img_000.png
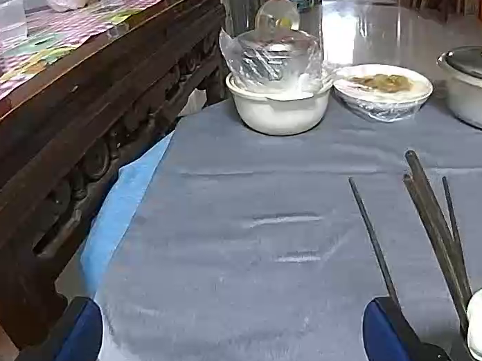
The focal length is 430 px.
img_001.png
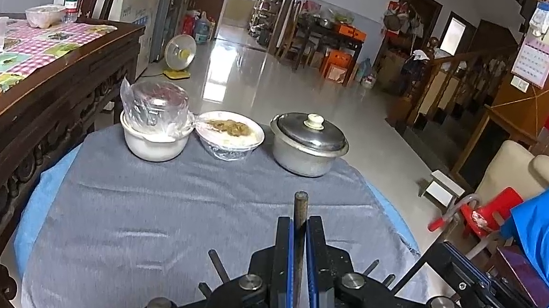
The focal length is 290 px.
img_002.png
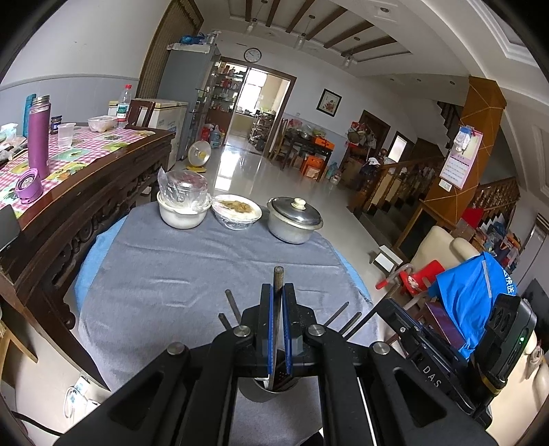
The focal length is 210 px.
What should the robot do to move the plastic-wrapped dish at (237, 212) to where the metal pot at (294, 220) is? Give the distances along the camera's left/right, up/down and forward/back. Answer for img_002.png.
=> Right 20.9 centimeters; down 3.5 centimeters; back 6.6 centimeters.
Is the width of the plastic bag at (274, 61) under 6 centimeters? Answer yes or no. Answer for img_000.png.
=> No.
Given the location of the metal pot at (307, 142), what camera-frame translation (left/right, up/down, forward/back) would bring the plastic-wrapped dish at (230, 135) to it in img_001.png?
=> Right 20.9 centimeters; down 2.0 centimeters; back 5.9 centimeters.
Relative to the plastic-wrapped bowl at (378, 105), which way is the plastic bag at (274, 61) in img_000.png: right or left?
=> Left.
